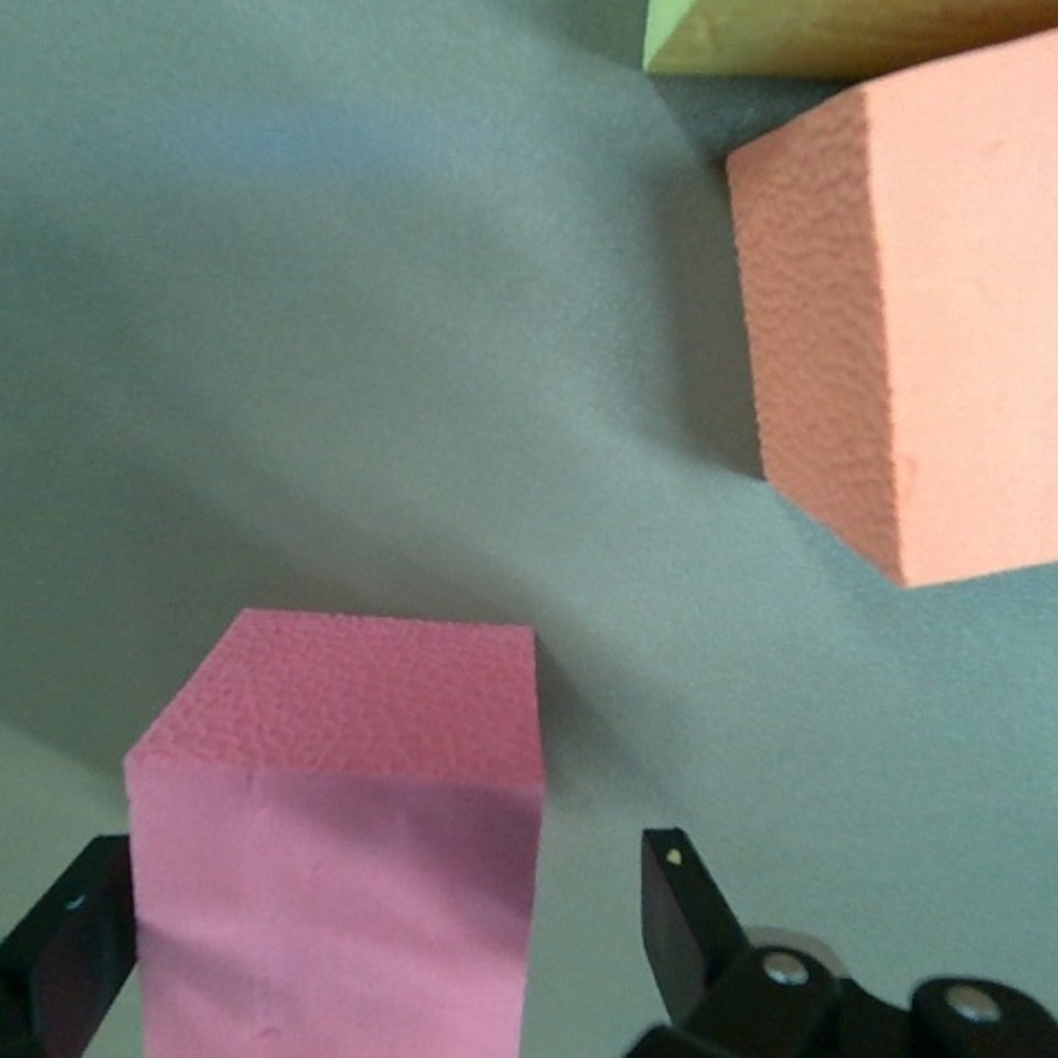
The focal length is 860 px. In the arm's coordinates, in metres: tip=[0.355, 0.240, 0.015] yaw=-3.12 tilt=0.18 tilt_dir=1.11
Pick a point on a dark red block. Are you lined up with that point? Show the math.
Dark red block: at (344, 849)
Where the gripper would land: (392, 842)
Offset right in the image ~ 0.000 m
Offset up in the image ~ 0.028 m
Image right, in the arm's axes = (cos(yaw), sin(yaw)) = (cos(-3.12), sin(-3.12)) = (-1.000, -0.022)
Image up, in the arm's axes = (-sin(yaw), cos(yaw)) = (0.022, -1.000)
Move = offset right * image right + offset up * image up = 0.000 * (-1.000, -0.022) + 0.028 * (0.022, -1.000) = (0.001, -0.028) m
Goal = tip + move = (0.355, 0.240) + (0.001, -0.028) = (0.356, 0.212) m
Distance to move = sqrt(0.001**2 + (-0.028)**2) = 0.028 m
Lined up (within 0.02 m)? 0.028 >= 0.02, so no
